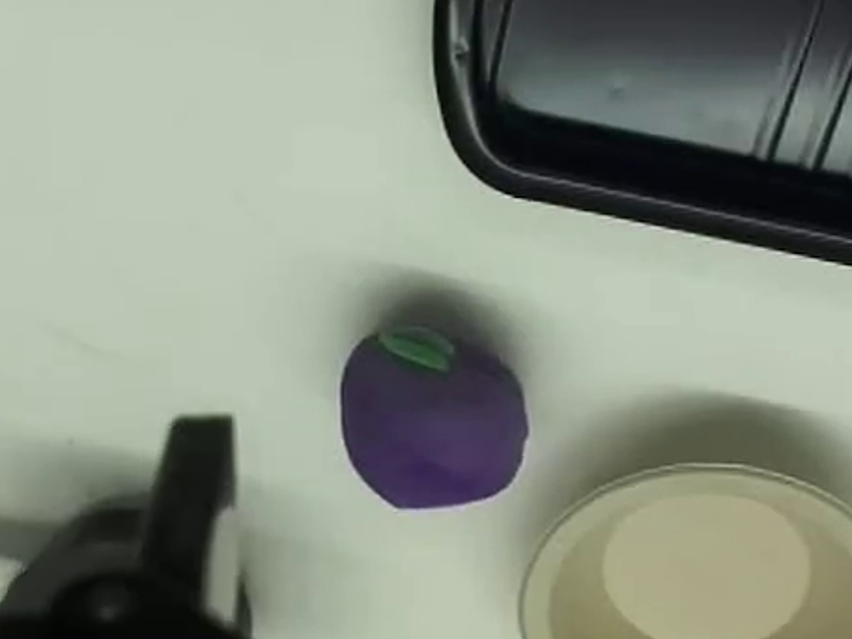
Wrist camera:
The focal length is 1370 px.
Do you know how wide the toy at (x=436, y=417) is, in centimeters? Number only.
7.2
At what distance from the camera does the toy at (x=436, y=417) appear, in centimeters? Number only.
52.6
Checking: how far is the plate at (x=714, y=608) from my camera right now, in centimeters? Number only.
61.2
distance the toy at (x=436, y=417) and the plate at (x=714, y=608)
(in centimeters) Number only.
18.2
